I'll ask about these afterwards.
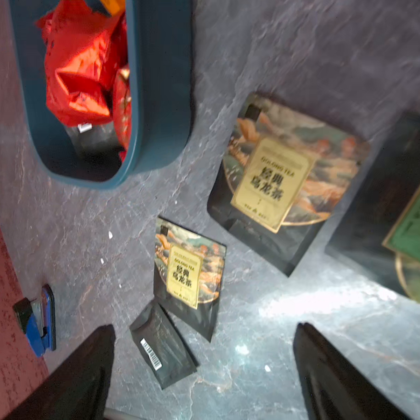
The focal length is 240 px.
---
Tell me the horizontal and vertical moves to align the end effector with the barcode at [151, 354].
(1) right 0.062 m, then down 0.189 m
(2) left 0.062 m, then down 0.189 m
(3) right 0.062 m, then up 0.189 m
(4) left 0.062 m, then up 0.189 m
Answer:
(2) left 0.062 m, then down 0.189 m
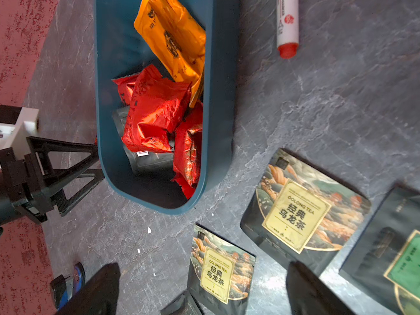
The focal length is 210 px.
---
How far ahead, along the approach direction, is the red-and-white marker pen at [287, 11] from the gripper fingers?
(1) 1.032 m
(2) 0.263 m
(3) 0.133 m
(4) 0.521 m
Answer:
(3) 0.133 m
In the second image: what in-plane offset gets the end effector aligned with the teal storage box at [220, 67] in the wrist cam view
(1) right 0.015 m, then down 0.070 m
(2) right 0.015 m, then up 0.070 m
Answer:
(2) right 0.015 m, then up 0.070 m
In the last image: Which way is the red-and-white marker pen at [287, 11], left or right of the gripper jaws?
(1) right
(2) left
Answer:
(1) right
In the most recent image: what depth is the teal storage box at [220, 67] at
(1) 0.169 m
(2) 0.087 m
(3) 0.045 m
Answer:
(1) 0.169 m
